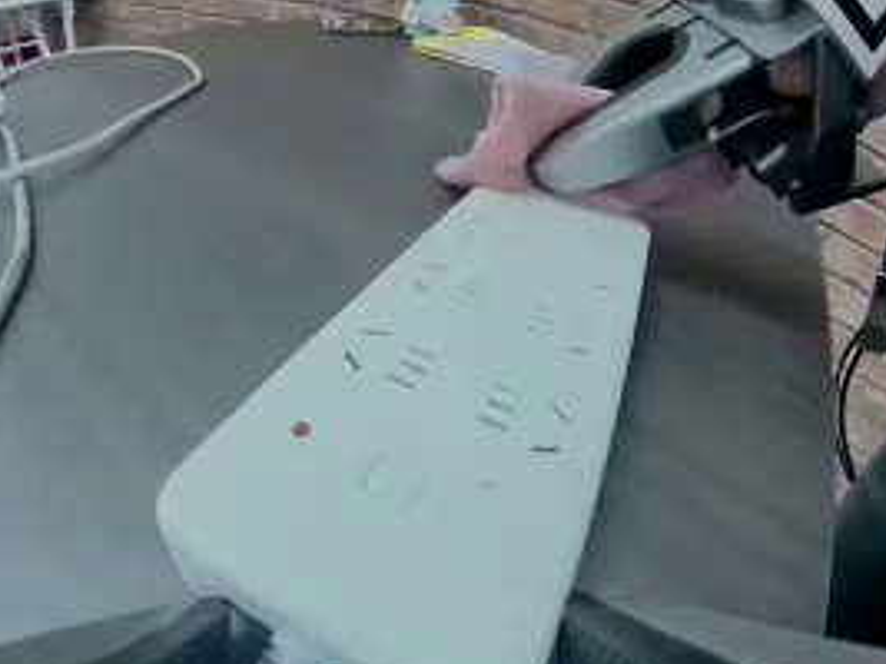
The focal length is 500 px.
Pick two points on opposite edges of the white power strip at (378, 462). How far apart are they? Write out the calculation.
Physical span ≈ 8.6 cm
Edges: (224, 424), (591, 516)
Apparent span = sqrt((591 - 224)^2 + (516 - 424)^2) = 378 px
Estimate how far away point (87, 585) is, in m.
0.105
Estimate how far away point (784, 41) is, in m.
0.143
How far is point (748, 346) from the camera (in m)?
0.209
